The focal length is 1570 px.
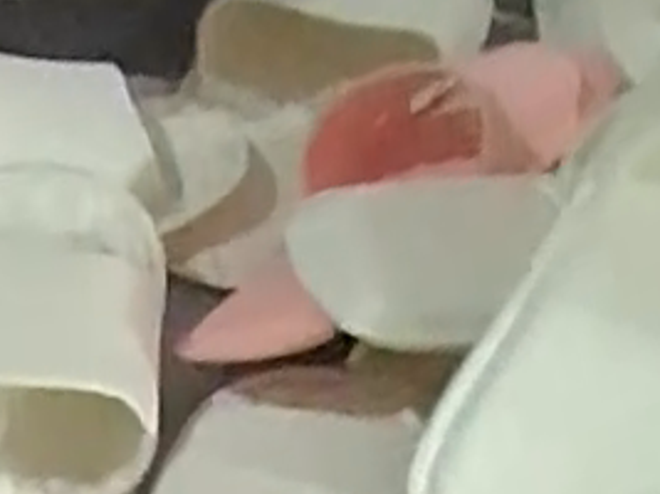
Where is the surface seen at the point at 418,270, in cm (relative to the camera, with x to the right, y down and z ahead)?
(2.9, 0.8, 52.7)

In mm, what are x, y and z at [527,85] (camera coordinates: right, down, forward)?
(73, -60, 598)

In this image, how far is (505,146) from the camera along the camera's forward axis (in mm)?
588

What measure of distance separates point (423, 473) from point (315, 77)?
0.847ft

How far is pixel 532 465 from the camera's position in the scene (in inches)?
17.95

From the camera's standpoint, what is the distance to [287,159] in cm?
64.2

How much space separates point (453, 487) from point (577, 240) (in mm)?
84

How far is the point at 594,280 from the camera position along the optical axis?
47.7cm

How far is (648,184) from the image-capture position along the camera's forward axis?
482 millimetres

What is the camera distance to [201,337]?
21.55 inches

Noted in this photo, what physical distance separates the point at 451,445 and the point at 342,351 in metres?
0.101

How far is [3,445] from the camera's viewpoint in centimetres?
50.7

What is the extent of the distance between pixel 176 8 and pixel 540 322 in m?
0.348

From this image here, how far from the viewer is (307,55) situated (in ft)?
2.210

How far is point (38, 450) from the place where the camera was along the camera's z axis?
51.3cm

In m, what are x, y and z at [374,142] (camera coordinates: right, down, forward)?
(0.018, -0.043, 0.655)
